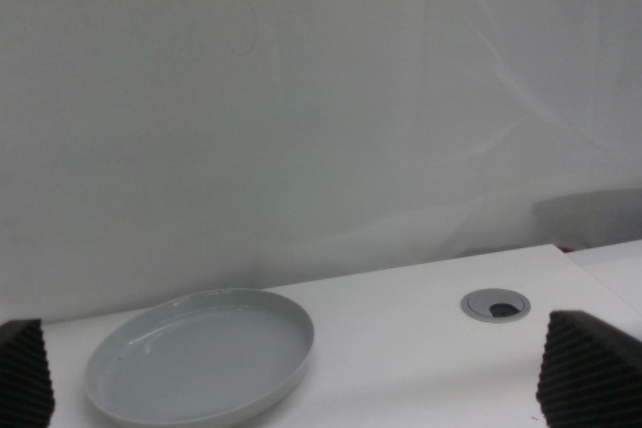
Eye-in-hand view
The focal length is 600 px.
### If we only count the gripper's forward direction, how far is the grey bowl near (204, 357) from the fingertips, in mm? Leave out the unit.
328

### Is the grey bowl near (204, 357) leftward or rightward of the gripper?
left

